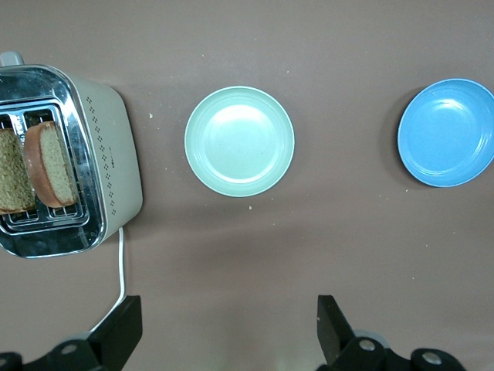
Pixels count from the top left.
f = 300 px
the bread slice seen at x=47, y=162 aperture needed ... 5 cm.
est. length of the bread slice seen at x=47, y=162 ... 10 cm.
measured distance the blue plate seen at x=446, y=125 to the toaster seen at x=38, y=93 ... 66 cm.
